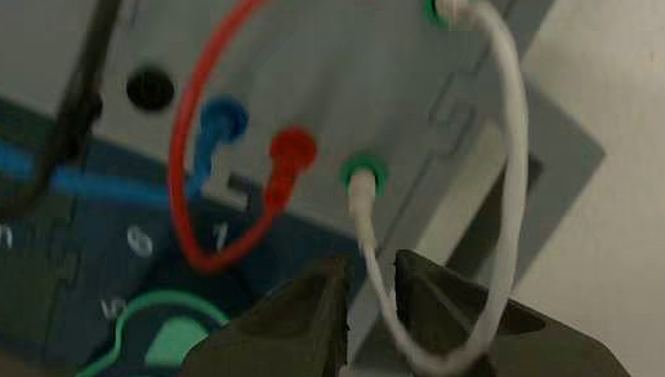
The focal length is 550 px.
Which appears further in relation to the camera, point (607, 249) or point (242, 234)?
point (607, 249)

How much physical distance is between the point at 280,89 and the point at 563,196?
87 mm

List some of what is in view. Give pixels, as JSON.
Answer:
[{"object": "red wire", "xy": [178, 147]}, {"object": "white wire", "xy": [516, 164]}]

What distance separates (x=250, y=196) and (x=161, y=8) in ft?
0.19

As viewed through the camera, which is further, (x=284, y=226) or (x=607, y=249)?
(x=607, y=249)

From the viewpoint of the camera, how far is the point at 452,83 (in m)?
0.14

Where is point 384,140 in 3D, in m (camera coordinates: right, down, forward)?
(0.014, -0.013, 0.150)

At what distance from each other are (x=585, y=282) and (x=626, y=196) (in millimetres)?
47

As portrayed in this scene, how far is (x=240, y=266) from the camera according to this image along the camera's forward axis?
0.17 m

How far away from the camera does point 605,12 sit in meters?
0.21

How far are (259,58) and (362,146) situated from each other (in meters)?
0.04

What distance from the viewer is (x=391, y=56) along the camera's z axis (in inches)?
5.49

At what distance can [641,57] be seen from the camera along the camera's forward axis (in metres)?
0.21

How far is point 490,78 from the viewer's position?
141mm

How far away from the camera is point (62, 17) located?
0.474 feet

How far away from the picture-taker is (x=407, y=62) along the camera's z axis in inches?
5.50

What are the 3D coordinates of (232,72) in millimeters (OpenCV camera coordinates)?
(-26, -31, 146)
